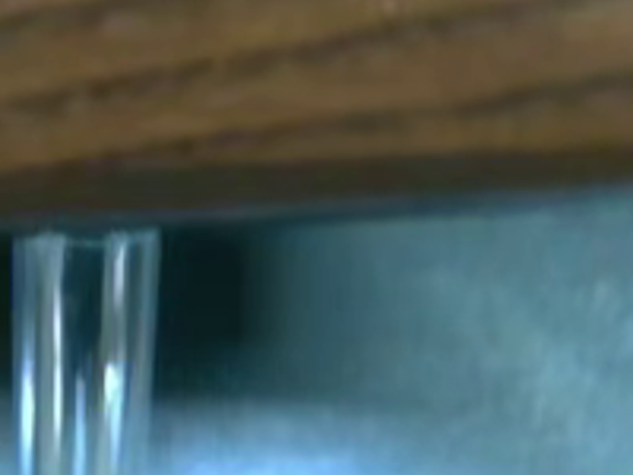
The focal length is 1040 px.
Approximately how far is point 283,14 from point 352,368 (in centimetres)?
4.5

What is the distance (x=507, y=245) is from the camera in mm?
130

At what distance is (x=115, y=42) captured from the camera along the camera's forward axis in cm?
11.8

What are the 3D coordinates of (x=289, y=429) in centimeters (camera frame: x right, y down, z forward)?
(-0.4, 2.5, 13.4)

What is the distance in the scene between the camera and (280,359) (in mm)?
131

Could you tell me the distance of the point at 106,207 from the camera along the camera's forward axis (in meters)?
0.121

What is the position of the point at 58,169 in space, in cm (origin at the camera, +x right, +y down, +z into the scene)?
(-3.1, -0.8, 12.1)

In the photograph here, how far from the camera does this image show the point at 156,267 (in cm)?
12.6

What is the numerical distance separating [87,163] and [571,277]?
6.0 cm

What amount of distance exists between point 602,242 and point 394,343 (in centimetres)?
2.8

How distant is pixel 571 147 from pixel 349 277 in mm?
30

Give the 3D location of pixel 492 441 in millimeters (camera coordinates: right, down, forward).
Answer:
(22, 26, 138)

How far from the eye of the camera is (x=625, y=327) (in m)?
0.135

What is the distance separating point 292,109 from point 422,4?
0.019m

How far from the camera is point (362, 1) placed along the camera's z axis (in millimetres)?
120

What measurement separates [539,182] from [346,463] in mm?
43

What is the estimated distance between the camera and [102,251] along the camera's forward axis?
0.407 ft

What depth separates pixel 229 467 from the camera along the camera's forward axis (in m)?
0.135
